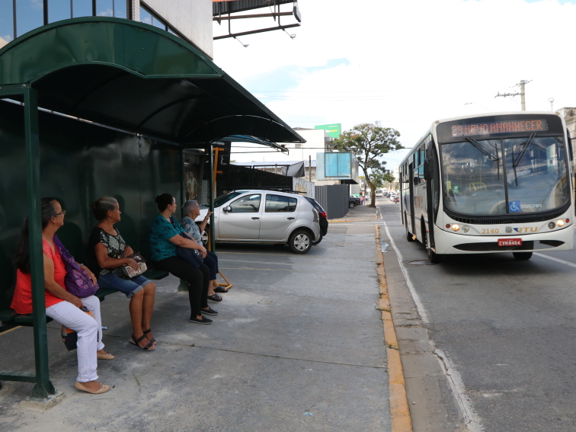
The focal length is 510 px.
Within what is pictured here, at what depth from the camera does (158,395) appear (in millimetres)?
3882

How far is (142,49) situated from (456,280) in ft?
23.9

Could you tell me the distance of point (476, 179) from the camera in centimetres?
935

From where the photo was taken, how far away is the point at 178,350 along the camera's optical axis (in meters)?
4.94

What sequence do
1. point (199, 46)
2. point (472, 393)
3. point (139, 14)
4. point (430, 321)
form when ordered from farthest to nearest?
point (199, 46) > point (139, 14) > point (430, 321) > point (472, 393)

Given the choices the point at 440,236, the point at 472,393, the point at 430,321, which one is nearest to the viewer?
the point at 472,393

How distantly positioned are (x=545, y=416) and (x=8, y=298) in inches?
166

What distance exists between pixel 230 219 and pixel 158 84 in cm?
796

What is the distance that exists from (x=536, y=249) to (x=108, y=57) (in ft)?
27.4

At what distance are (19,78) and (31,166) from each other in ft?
2.17

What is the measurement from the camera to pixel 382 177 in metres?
60.2

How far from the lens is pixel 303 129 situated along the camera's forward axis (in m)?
74.6

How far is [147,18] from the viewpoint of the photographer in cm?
1302

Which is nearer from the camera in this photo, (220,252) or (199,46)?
(220,252)

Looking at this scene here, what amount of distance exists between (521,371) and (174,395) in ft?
9.86

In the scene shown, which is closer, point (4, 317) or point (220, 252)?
point (4, 317)

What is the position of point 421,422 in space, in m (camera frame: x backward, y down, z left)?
(-3.68, 1.49, -0.96)

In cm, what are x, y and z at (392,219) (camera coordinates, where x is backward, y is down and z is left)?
(-3418, 25, -701)

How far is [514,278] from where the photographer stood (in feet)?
30.3

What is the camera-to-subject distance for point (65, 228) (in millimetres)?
5266

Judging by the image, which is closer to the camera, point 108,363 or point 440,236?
point 108,363

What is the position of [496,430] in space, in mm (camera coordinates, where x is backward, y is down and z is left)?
(-3461, 1450, -1411)

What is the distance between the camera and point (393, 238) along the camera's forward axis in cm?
1906
